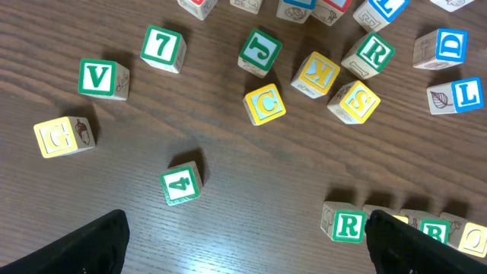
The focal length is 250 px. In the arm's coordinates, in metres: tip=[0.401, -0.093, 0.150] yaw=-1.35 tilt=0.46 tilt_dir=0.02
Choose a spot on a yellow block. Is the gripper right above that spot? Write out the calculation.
Yellow block: pixel (55, 134)
Where the gripper would land: (228, 169)
Gap right in the image ≈ -0.150 m
Gap up in the image ≈ 0.035 m
Image right, in the arm's axes = (cos(yaw), sin(yaw)) = (cos(-1.35), sin(-1.35)) = (0.219, -0.976)
Image up, in the arm's axes = (-sin(yaw), cos(yaw)) = (0.976, 0.219)
Move = gap right × image right + gap up × image up = -0.150 × (0.219, -0.976) + 0.035 × (0.976, 0.219) = (0.001, 0.154) m
Goal = tip + move = (0.401, -0.093) + (0.001, 0.154) = (0.402, 0.061) m
Distance to move = √(0.001² + 0.154²) = 0.154 m
Lined up (within 0.02 m)? 0.154 ≥ 0.02, so no
